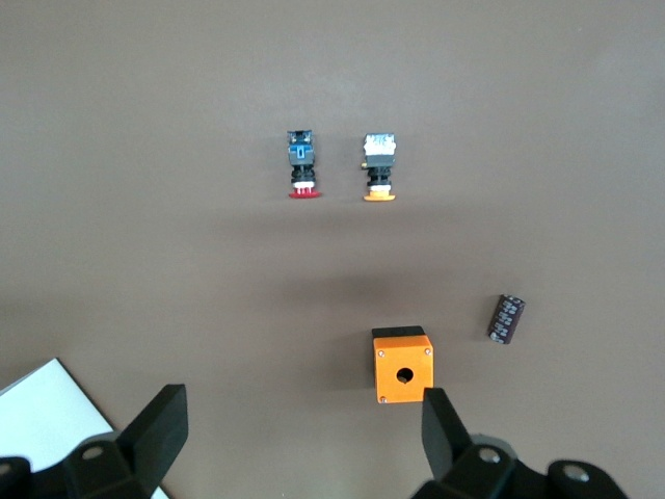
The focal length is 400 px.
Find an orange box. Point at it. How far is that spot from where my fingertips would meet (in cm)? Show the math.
Where the fingertips would meet: at (308, 397), depth ~ 16.4 cm
Orange box: at (402, 348), depth ~ 50.4 cm
Forward = object depth - fingertip depth = 50.4 - 16.4 = 34.0 cm
Right of the fingertips ~ 9.5 cm
Down from the fingertips ~ 6.3 cm
Total distance = sqrt(forward**2 + right**2 + down**2) = sqrt(34.0**2 + 9.5**2 + 6.3**2) = 35.9 cm
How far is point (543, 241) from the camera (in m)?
0.54
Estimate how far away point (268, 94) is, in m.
0.49
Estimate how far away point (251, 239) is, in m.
0.53
